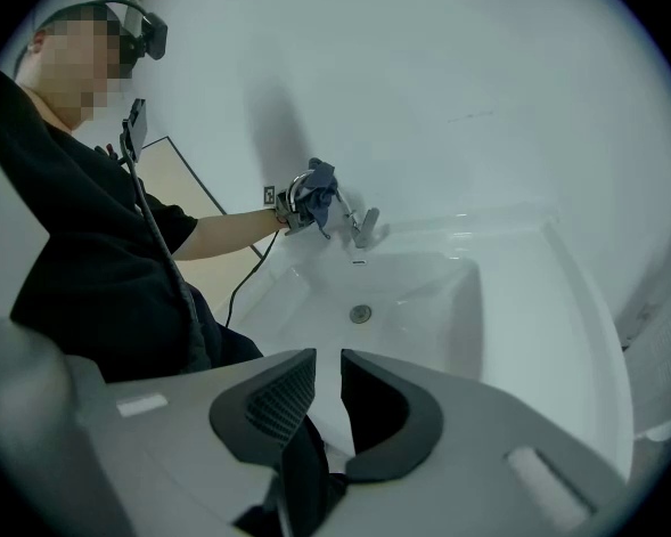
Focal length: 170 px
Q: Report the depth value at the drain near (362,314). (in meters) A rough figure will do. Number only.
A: 0.51
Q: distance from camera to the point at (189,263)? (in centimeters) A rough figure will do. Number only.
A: 80
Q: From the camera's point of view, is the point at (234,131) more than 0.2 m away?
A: yes
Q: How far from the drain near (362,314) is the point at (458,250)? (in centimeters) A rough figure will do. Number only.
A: 31
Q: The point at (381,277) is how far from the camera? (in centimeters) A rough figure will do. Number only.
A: 49
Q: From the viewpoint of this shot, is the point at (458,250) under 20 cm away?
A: no
